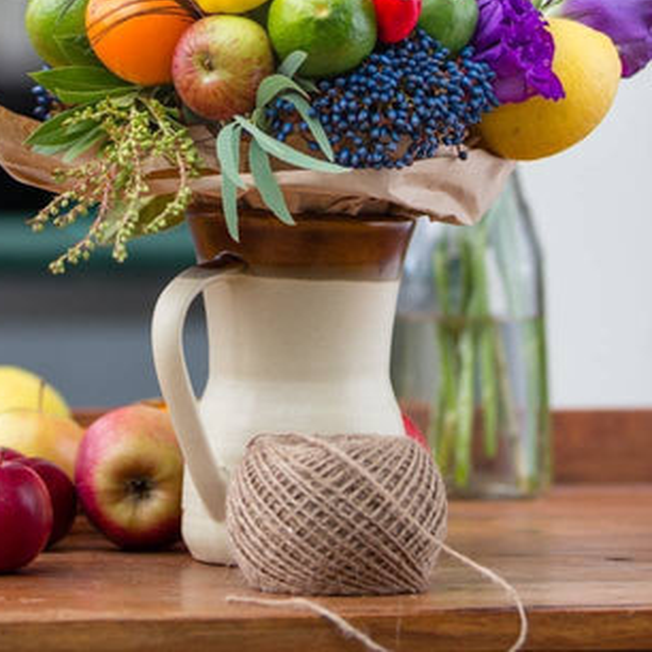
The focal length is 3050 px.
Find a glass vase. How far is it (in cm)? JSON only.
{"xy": [478, 348], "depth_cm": 186.3}
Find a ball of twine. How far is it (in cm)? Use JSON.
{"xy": [337, 514], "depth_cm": 135.6}
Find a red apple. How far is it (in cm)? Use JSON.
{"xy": [133, 478], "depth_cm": 154.3}
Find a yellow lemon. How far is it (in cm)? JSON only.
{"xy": [572, 109], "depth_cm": 148.5}
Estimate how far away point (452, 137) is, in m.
1.426
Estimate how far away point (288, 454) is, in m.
1.382
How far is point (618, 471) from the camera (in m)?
1.992
